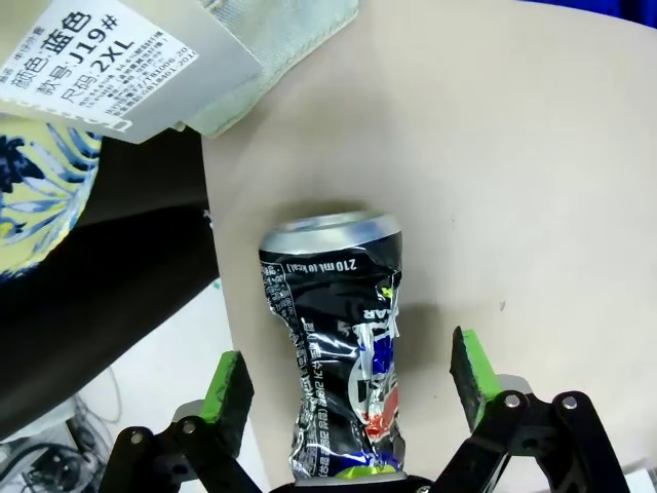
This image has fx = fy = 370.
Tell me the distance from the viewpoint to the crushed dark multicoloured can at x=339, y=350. 12.2 cm.
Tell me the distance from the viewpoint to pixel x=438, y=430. 17.9 cm.
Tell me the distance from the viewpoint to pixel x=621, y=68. 13.4 cm.
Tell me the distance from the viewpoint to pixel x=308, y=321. 12.3 cm.
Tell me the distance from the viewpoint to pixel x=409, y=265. 16.5 cm.
